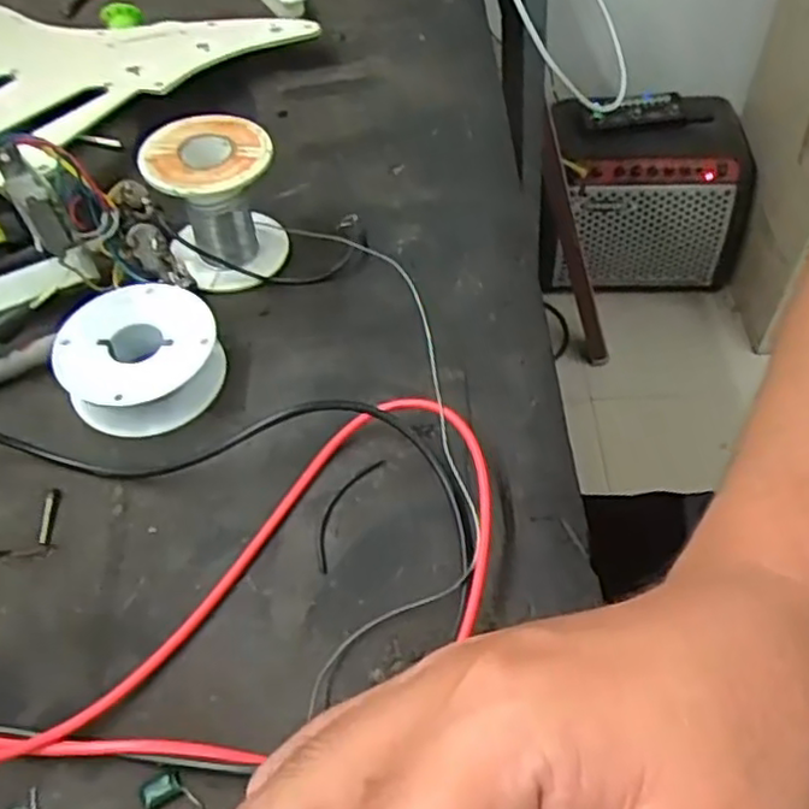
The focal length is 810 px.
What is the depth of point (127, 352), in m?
0.310
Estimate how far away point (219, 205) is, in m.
0.329
